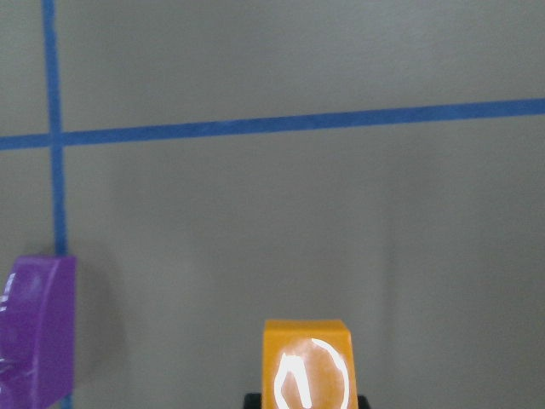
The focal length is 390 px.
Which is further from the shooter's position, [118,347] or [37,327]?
[118,347]

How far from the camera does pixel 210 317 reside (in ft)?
0.87

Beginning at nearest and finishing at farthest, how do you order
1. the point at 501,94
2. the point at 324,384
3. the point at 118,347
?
1. the point at 324,384
2. the point at 501,94
3. the point at 118,347

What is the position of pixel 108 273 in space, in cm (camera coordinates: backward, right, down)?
(-27.4, -11.5, 4.9)

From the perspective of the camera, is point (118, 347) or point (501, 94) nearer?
point (501, 94)

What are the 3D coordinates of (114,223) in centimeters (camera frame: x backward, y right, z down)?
(-27.4, -11.1, 1.4)

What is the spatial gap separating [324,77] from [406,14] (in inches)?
2.56

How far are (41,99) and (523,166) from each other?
32.7 centimetres

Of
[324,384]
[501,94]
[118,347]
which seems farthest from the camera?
[118,347]

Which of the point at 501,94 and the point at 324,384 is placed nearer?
the point at 324,384

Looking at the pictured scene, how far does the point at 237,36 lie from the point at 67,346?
24.1 centimetres

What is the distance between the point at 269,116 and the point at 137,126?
92 millimetres

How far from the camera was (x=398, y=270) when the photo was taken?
24.9 centimetres

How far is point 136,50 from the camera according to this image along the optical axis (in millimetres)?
274

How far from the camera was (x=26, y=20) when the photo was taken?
28.5 cm

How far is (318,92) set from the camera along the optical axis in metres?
0.26

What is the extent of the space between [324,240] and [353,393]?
128 millimetres

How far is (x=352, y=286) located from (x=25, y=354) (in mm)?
206

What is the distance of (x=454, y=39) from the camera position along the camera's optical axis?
247 millimetres

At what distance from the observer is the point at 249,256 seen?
0.26 meters

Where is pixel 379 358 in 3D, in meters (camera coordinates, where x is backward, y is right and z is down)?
(-0.250, 0.067, 0.098)

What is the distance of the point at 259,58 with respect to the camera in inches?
10.35

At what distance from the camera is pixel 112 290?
27.4 centimetres
